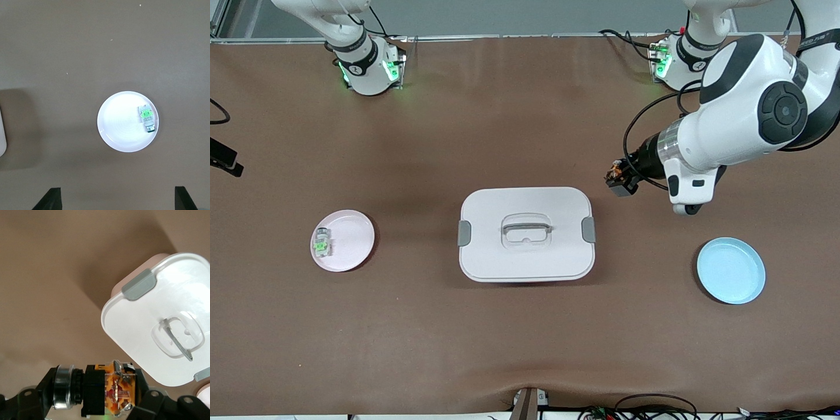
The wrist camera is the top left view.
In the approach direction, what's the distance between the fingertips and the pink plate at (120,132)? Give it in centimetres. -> 42.7
